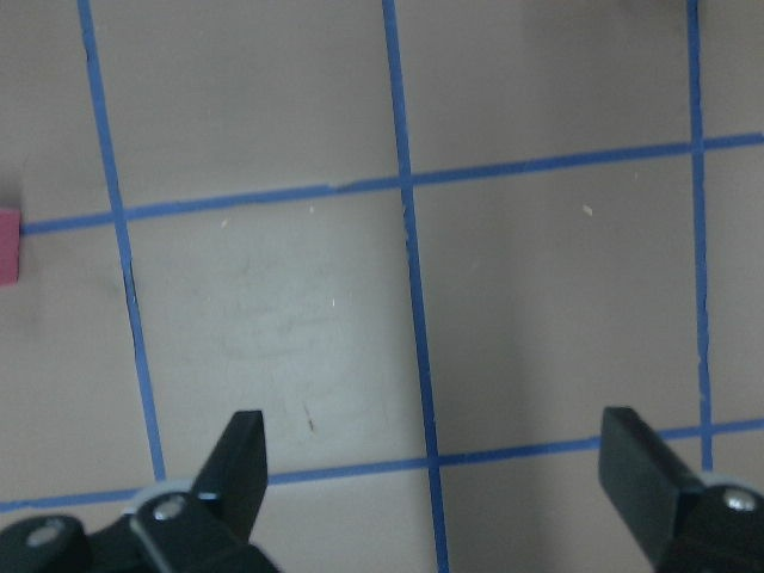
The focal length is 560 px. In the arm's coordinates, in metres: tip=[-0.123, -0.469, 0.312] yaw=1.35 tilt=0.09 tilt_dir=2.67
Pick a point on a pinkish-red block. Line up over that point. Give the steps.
Pinkish-red block: pixel (8, 215)
Where the gripper would land: (405, 285)
Error right in the image ≈ -0.322 m
Error up in the image ≈ 0.063 m
Image right, in the arm's axes = (cos(yaw), sin(yaw)) = (cos(1.35), sin(1.35)) = (0.219, 0.976)
Image up, in the arm's axes = (-sin(yaw), cos(yaw)) = (-0.976, 0.219)
Move = error right × image right + error up × image up = -0.322 × (0.219, 0.976) + 0.063 × (-0.976, 0.219) = (-0.132, -0.300) m
New position = tip + move = (-0.123, -0.469) + (-0.132, -0.300) = (-0.255, -0.769) m
Distance to move = √((-0.132)² + (-0.300)²) = 0.328 m
Lined up already (within 0.02 m)? 0.328 ≥ 0.02, so no
